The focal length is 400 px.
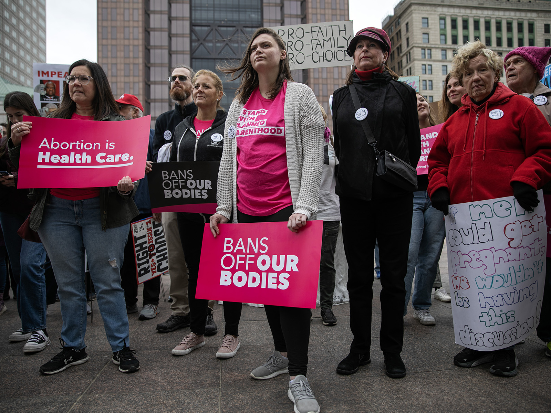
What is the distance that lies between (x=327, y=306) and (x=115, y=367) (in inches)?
80.2

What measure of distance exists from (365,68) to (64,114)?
2237 millimetres

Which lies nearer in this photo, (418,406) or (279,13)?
(418,406)

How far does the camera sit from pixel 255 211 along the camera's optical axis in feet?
8.01

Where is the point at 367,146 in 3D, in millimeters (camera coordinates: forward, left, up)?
(2599, -604, 393)

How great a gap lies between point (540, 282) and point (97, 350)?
3270 mm

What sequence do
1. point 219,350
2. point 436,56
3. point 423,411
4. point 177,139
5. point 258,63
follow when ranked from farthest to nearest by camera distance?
point 436,56 → point 177,139 → point 219,350 → point 258,63 → point 423,411

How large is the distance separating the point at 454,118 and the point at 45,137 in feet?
9.71

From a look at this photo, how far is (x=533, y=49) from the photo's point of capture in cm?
301

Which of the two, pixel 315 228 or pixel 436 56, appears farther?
pixel 436 56

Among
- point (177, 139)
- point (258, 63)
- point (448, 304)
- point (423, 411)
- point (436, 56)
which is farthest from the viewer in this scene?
point (436, 56)

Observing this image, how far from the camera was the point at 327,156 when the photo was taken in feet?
14.1

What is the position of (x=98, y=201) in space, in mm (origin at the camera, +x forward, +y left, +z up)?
(2879, 1282, 34)

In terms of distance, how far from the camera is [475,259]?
2.59 metres

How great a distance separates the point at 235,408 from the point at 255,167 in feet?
4.51

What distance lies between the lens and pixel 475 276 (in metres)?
2.58

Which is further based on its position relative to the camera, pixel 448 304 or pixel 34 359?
pixel 448 304

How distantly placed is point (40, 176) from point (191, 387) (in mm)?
1751

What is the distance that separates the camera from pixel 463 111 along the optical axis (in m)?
2.85

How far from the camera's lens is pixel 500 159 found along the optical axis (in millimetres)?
2563

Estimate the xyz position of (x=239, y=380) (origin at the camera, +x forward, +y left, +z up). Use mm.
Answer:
(2539, 231, -1116)

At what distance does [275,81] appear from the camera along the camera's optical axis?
259 centimetres

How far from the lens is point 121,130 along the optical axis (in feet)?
9.65
